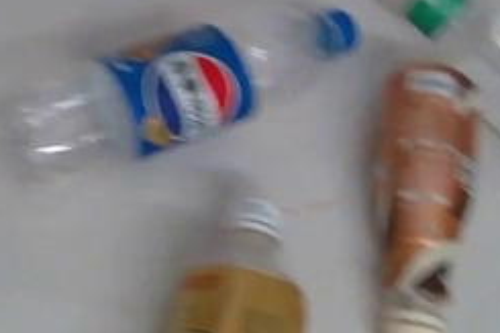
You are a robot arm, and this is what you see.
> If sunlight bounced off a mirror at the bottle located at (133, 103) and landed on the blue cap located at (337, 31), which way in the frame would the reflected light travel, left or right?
Right.
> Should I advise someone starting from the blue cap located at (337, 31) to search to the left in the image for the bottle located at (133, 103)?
Yes.
